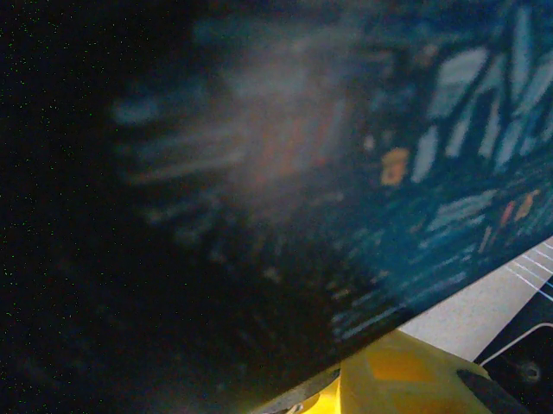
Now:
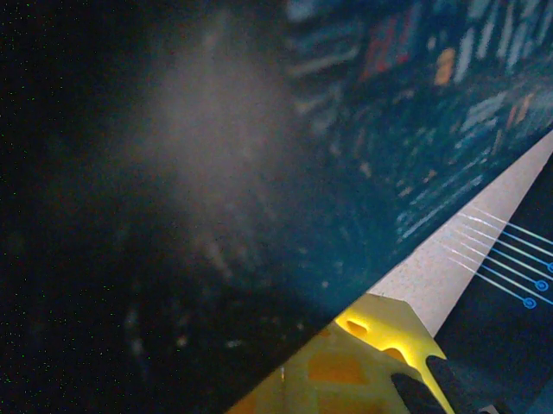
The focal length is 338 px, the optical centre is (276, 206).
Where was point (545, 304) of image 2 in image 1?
out of view
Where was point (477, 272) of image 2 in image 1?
[540, 291]
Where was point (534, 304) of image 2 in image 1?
out of view
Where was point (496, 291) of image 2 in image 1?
out of view
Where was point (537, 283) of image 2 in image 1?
out of view
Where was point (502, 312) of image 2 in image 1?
out of view
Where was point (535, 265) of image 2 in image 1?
out of view
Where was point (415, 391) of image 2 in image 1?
on the gripper
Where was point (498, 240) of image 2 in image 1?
out of view
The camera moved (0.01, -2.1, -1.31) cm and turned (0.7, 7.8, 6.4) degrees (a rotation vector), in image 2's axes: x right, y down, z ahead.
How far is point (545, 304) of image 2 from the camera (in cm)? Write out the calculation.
In image 1: out of view, so can't triangulate
Depth ≈ 56.9 cm
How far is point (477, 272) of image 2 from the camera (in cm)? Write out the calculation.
In image 1: (540, 291)
Lens distortion: small
Corrected for the turn = (540, 291) rotated by (-0.7, -7.8, -6.4) degrees = (480, 263)
Shift in y = 263 - 272 = -9 px, too small to triangulate
Depth ≈ 62.8 cm
